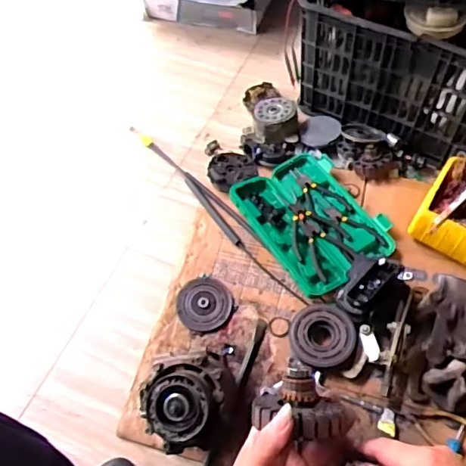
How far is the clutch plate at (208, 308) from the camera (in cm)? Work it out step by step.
Opposite edges: (175, 304), (235, 304)
Real size ~ 11.1 cm
Size in the image = 235 - 175 = 60 px
Focal length ~ 500 px
Distance from the camera = focal length * real size / size in the image = 500 * 11.1 / 60 = 92.5 cm
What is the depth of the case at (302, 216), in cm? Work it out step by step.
Opposite edges: (257, 175), (341, 286)
Real size ~ 27.1 cm
Size in the image = sqrt((341 - 257)**2 + (286 - 175)**2) = 139 px
Distance from the camera = focal length * real size / size in the image = 500 * 27.1 / 139 = 97.5 cm
